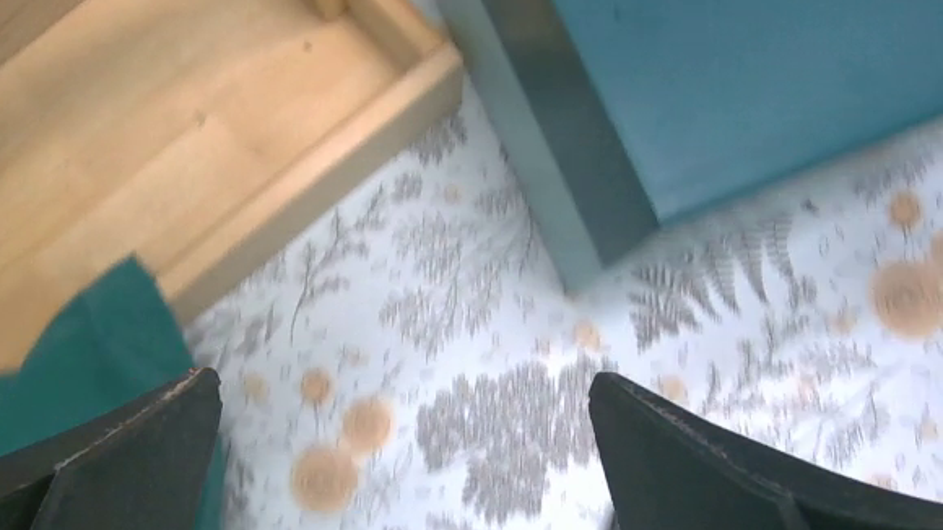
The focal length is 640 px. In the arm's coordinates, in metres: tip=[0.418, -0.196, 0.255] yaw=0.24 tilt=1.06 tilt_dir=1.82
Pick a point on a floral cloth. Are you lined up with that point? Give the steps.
Floral cloth: pixel (407, 363)
Spot straight below the gripper: (418, 411)
Offset right in the picture ≈ -0.007 m
Offset up in the picture ≈ 0.029 m
Picture right, in the arm's axes = (cos(yaw), sin(yaw)) = (cos(0.24), sin(0.24)) = (0.971, 0.238)
Picture up, in the arm's axes = (-sin(yaw), cos(yaw)) = (-0.238, 0.971)
Move = offset right * picture right + offset up * picture up = -0.007 * (0.971, 0.238) + 0.029 * (-0.238, 0.971) = (-0.014, 0.026) m
Goal = tip + move = (0.418, -0.196) + (-0.014, 0.026) = (0.404, -0.170) m
Length of the move = sqrt((-0.014)^2 + 0.026^2) = 0.030 m
Lined up (within 0.02 m)? 0.030 >= 0.02, so no
